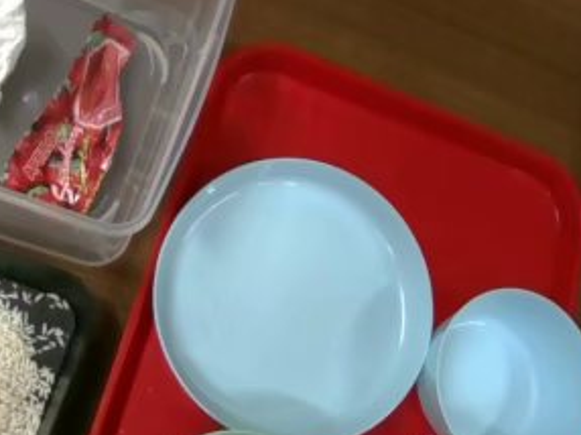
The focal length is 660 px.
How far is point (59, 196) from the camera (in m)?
0.402
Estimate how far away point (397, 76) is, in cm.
49.9
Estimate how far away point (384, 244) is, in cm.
45.1
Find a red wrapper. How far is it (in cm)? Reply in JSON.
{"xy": [59, 163], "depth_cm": 40.6}
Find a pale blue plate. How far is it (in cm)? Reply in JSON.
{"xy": [293, 283], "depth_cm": 43.7}
